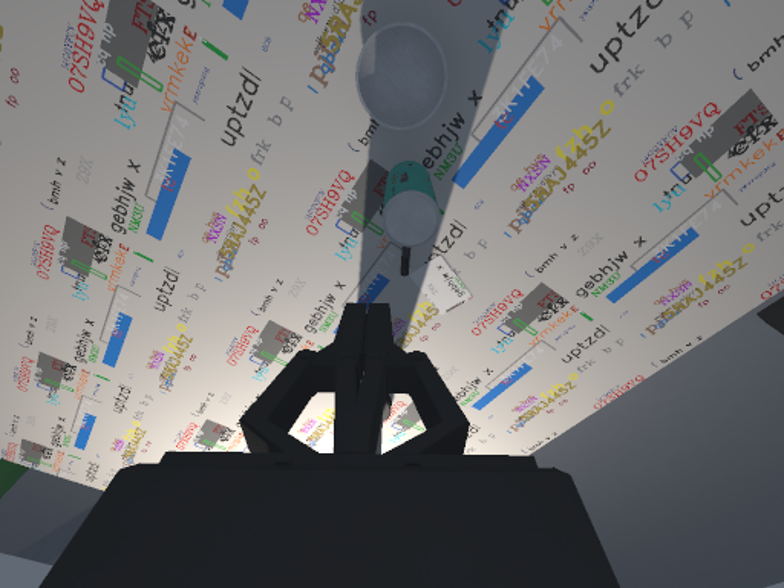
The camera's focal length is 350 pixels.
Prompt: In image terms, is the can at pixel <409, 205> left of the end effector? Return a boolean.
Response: False

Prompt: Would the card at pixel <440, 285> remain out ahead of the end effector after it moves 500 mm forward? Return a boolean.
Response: False

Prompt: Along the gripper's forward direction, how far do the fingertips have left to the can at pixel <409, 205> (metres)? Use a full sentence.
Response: The gripper's remaining advance to be level with the can at pixel <409, 205> is 0.160 m.

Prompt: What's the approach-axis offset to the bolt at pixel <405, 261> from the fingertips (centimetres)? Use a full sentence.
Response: For the fingertips to be even with the bolt at pixel <405, 261>, the arm must advance 27.9 cm.

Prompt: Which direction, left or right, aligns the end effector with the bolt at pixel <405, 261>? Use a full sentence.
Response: The bolt at pixel <405, 261> is positioned to the gripper's right.

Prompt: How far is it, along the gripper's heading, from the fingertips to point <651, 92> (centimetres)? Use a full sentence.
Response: The along-axis distance from the fingertips to point <651, 92> works out to 29.0 cm.

